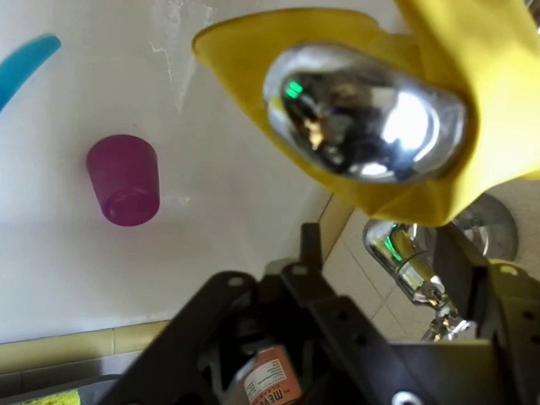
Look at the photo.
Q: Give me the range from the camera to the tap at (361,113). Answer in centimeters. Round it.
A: Estimated at 9 centimeters.
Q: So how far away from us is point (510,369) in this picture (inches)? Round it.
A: About 3 inches from the camera.
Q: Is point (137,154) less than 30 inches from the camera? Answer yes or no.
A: yes
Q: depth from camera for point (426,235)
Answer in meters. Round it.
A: The depth is 0.25 meters.
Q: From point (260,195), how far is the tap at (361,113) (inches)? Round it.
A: Looks like 16 inches.
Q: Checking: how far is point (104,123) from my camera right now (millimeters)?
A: It's about 465 millimeters away.
